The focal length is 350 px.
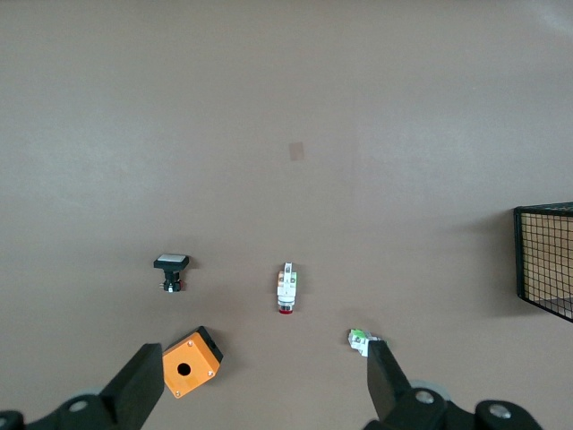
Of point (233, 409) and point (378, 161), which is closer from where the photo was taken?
point (378, 161)

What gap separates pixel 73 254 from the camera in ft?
1.986

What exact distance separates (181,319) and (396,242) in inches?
15.63

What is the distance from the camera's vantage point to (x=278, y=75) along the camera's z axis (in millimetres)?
572

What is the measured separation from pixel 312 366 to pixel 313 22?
1.913ft

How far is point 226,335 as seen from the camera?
0.610 m

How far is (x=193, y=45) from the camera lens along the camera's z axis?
22.48 inches

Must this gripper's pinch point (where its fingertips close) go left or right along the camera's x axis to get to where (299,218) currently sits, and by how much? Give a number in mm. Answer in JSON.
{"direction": "right", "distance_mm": 27}

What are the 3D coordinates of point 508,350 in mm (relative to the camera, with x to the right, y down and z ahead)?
(382, 229, 599)

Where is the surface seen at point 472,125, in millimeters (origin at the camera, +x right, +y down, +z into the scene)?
(303, -154, 571)

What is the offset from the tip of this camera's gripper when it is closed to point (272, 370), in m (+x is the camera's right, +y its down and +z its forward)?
(-0.019, 0.206, 0.449)

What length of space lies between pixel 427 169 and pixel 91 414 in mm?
576

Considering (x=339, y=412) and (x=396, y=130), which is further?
(x=339, y=412)

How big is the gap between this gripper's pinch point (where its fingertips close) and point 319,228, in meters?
0.433

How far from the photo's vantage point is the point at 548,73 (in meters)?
0.562

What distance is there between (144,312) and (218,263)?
0.159 metres

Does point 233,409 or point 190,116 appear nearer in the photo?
point 190,116

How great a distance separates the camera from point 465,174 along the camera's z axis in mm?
578

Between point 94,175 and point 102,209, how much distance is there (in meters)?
0.060

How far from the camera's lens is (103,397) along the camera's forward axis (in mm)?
113

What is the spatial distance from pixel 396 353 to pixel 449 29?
551 mm

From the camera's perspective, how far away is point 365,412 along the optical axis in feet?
2.014

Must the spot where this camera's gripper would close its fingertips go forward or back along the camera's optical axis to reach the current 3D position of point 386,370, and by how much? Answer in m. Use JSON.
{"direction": "back", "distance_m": 0.042}

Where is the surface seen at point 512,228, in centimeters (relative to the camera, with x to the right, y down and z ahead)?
(37.8, 1.7, 58.3)

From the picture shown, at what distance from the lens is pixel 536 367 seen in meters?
0.600
